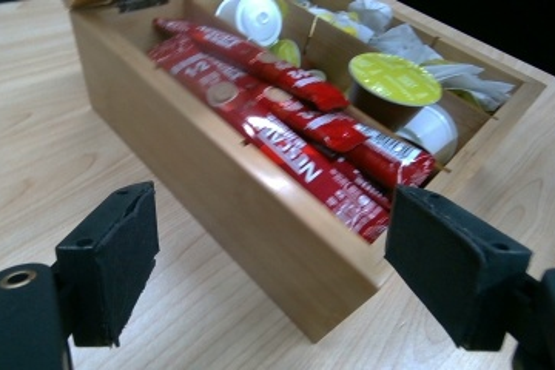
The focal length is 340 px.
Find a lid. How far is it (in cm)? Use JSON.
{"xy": [384, 73], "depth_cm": 19.0}
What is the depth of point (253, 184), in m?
0.14
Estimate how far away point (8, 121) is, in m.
0.24
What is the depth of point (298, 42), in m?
0.27
